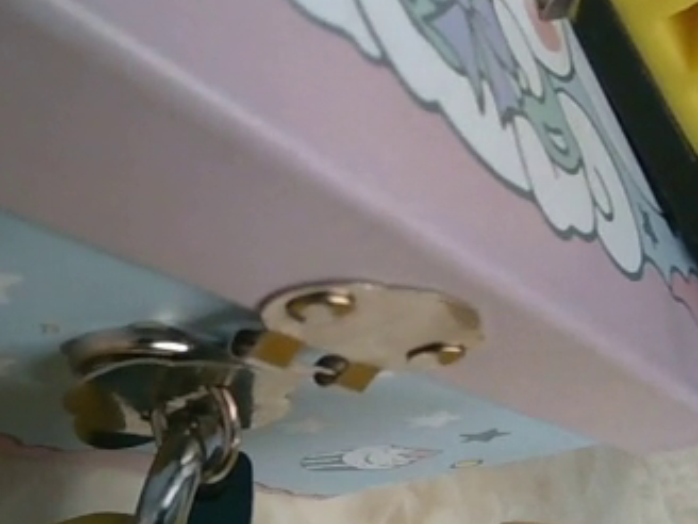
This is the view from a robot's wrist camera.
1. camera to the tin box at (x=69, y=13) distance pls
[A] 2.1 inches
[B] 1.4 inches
[B] 1.4 inches
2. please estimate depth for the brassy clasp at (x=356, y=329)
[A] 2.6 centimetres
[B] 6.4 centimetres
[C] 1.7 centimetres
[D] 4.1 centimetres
[B] 6.4 centimetres
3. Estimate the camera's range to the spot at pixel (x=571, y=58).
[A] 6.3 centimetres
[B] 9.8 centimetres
[B] 9.8 centimetres
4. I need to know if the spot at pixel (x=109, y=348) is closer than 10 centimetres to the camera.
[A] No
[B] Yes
[B] Yes
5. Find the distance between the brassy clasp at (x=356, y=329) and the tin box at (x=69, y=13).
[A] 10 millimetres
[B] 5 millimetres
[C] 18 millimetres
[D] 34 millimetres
[D] 34 millimetres
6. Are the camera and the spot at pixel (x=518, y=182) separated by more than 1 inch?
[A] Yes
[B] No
[A] Yes
